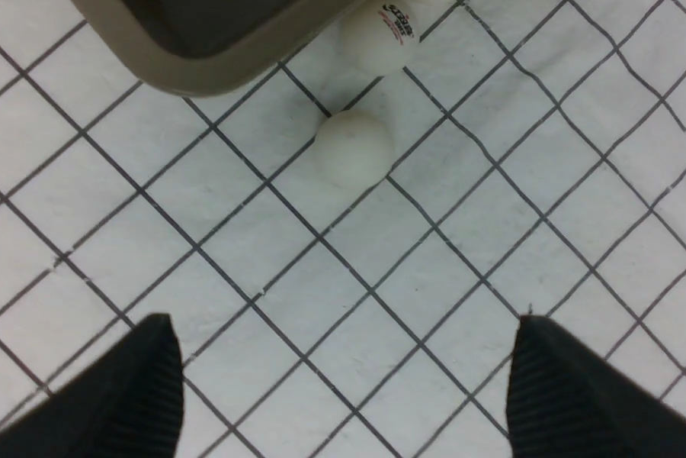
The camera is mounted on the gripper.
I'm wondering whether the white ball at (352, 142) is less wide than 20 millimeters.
Nope
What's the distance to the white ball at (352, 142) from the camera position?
The depth is 320 millimeters.
